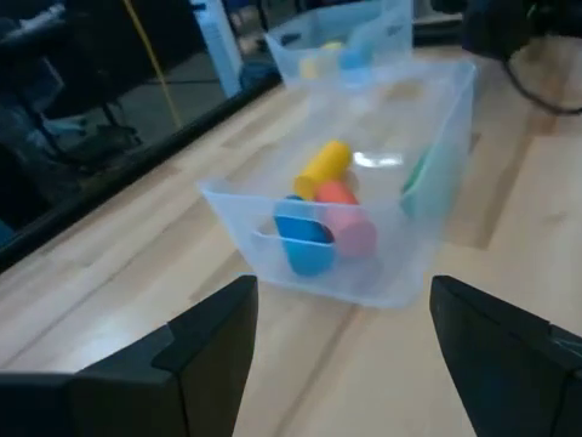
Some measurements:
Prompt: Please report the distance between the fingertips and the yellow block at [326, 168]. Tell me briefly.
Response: Measured at the fingertips, my distance to the yellow block at [326, 168] is 0.232 meters.

